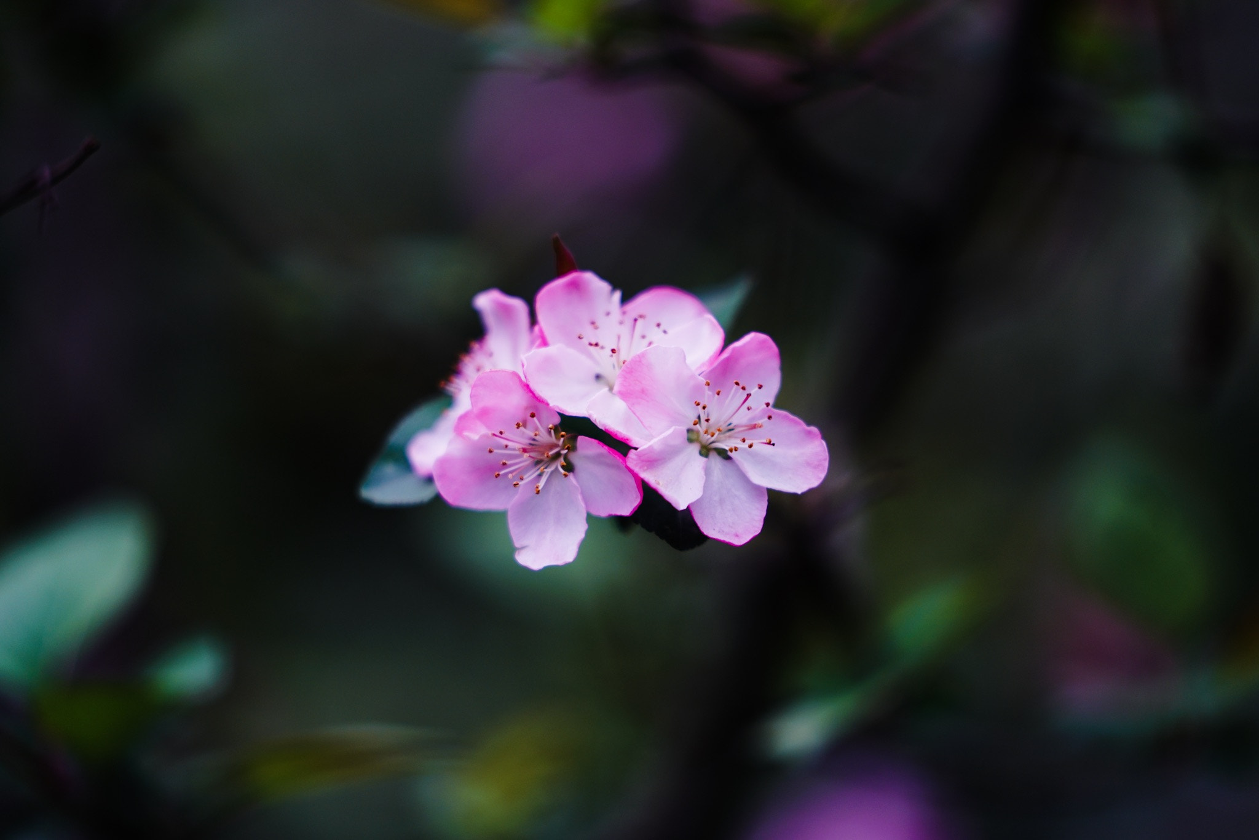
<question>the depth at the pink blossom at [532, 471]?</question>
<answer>roughly 21.3 centimeters</answer>
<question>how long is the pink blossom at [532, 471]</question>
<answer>roughly 2.9 centimeters</answer>
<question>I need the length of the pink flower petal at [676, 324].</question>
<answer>roughly 1.7 centimeters</answer>
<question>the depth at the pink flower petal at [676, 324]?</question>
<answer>roughly 22.0 centimeters</answer>
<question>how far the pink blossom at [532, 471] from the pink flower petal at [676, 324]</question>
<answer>roughly 3.4 centimeters</answer>
